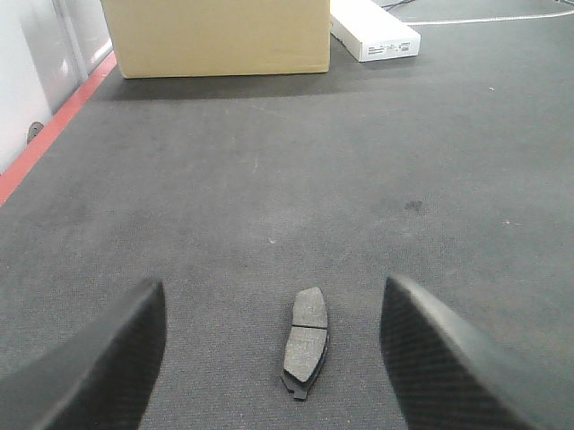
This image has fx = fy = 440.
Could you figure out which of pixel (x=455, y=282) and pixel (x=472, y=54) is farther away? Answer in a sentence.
In terms of distance to the camera, between pixel (x=455, y=282) and pixel (x=472, y=54) the larger belongs to pixel (x=472, y=54).
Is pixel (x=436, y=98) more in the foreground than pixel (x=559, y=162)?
no
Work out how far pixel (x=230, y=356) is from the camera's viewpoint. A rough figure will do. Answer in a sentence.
The range from the camera to pixel (x=230, y=356) is 16 inches.
